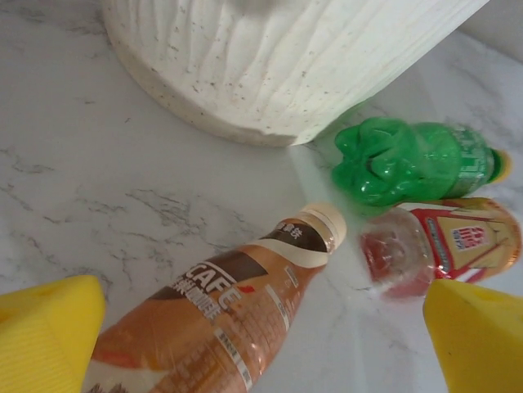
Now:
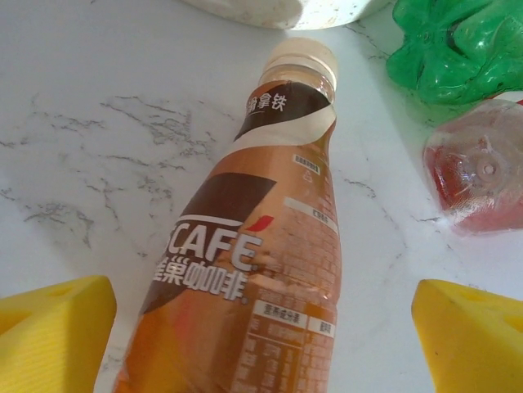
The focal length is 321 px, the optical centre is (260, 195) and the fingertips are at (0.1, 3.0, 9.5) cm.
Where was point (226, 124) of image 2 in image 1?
[215, 212]
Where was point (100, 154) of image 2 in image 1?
[122, 231]
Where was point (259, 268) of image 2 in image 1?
[230, 311]
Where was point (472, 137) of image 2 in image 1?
[387, 230]
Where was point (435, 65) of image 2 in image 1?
[362, 180]
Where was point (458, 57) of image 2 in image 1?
[374, 177]
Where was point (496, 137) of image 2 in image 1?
[400, 232]
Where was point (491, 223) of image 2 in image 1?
[402, 292]
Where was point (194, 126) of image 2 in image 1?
[192, 213]
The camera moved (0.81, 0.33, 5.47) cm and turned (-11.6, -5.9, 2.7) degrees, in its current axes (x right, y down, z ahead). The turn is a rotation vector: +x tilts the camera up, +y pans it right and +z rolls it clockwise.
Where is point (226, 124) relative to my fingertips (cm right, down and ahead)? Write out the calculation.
In image 1: (215, 212)
Lens distortion: small
Without the rotation = (215, 212) rotated by (11.6, 5.9, -2.7) degrees = (247, 148)
Parallax in y = 148 − 124 = 24 px
Pixels from centre = 148 − 195 = -47 px
Depth = (focal length × move down − pixels from centre × move ahead) ÷ parallax = (321 × 0.33 − (-47) × 5.47) ÷ 24 = (105.93 − (-257.09)) ÷ 24 = 363.02 ÷ 24 = 15.1 cm
Right of the camera = (x − centre x) × depth ÷ focal length = (226 − 260) × 15.1 ÷ 321 = -1.6 cm
Down from the camera = (y − centre y) × depth ÷ focal length = (124 − 195) × 15.1 ÷ 321 = -3.3 cm
From the fingertips = (right, down, depth) − fingertips = (-1.6, -3.3, 15.1) − (0.1, 3.0, 9.5) = (-1.7, -6.3, 5.6) cm
Would closing now pinch that exact spot? no
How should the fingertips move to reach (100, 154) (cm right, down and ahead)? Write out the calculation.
In image 1: (122, 231)
Lens distortion: small
Without the rotation = (122, 231) rotated by (11.6, 5.9, -2.7) degrees = (160, 171)
Parallax in x = 160 − 100 = 60 px
Pixels from centre = 160 − 260 = -100 px
Depth = (focal length × move right − pixels from centre × move ahead) ÷ parallax = (321 × 0.81 − (-100) × 5.47) ÷ 60 = (260.01 − (-547)) ÷ 60 = 807.01 ÷ 60 = 13.5 cm
Right of the camera = (x − centre x) × depth ÷ focal length = (100 − 260) × 13.5 ÷ 321 = -6.7 cm
Down from the camera = (y − centre y) × depth ÷ focal length = (154 − 195) × 13.5 ÷ 321 = -1.7 cm
From the fingertips = (right, down, depth) − fingertips = (-6.7, -1.7, 13.5) − (0.1, 3.0, 9.5) = (-6.8, -4.7, 4.0) cm
Would closing now pinch that exact spot? no
